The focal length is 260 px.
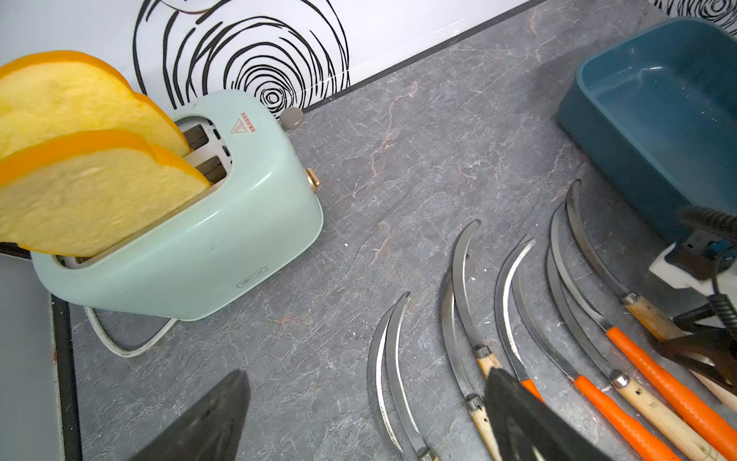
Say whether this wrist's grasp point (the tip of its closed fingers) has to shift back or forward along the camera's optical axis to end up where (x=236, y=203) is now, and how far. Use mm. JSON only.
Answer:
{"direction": "forward", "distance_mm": 122}

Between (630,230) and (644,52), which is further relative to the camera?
(644,52)

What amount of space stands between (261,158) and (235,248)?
8.6 cm

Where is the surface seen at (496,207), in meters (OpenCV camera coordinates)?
(0.189, -0.034, 0.374)

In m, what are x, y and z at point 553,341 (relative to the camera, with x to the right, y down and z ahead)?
(0.228, 0.124, 0.313)

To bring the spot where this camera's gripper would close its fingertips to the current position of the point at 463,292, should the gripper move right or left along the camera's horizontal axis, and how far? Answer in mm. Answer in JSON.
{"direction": "right", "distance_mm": 124}

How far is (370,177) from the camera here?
1.311 ft

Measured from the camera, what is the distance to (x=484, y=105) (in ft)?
1.43

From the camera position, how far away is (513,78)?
0.45 metres

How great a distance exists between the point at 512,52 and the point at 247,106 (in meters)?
0.49

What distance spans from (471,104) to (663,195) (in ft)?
0.89

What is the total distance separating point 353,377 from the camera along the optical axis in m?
0.31

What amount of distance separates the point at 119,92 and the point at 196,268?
0.452 ft

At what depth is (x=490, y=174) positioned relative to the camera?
15.44 inches

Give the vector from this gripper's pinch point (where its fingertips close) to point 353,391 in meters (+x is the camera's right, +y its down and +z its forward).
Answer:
(-0.015, 0.125, 0.209)

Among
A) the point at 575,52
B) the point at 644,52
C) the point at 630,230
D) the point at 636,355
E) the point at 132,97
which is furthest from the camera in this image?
the point at 575,52

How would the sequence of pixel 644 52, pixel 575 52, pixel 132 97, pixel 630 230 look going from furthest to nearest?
pixel 575 52 > pixel 644 52 > pixel 630 230 > pixel 132 97

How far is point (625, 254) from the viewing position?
1.128 ft

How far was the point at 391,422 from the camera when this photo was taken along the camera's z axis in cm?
29.2

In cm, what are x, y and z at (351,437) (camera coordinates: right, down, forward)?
(-1.6, 21.5, 28.9)

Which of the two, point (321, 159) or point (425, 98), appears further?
point (425, 98)

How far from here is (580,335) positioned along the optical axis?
0.31m

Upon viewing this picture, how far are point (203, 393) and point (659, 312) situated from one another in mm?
549

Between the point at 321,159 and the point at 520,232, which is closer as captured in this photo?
the point at 520,232

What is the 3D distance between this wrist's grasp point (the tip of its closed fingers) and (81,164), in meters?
0.19

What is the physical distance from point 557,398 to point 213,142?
443mm

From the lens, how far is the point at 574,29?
0.49m
